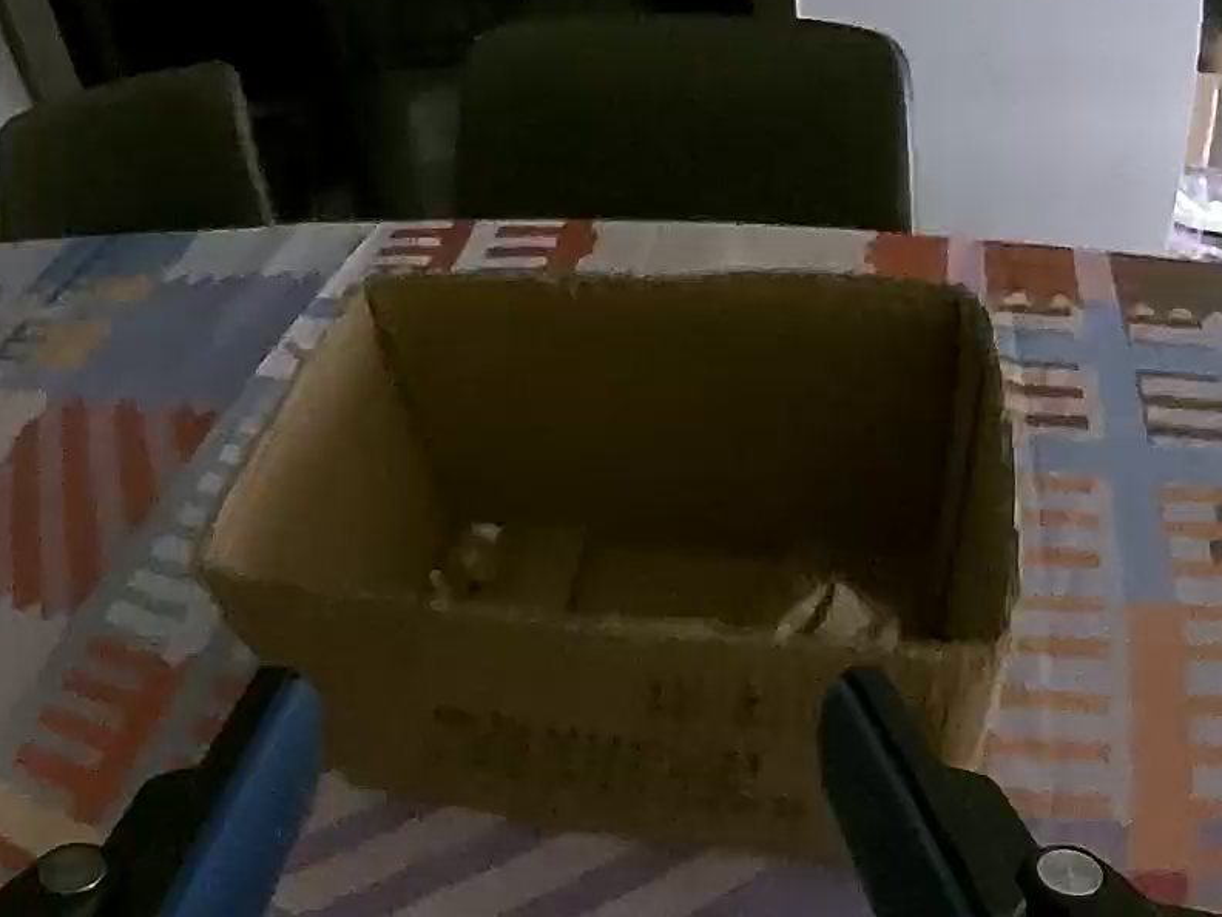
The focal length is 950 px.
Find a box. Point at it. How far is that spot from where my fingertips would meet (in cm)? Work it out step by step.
Where the fingertips would meet: pixel (578, 686), depth ≈ 12.9 cm
Box: pixel (688, 451), depth ≈ 37.8 cm
Ahead = object depth - fingertip depth = 37.8 - 12.9 = 24.9 cm
Right of the fingertips ≈ 4.6 cm
Down from the fingertips ≈ -2.6 cm
Distance = sqrt(ahead^2 + right^2 + down^2) = sqrt(24.9^2 + 4.6^2 + (-2.6)^2) = 25.5 cm
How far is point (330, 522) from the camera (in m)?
0.345
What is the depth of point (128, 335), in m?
0.680
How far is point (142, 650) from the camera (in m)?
0.441
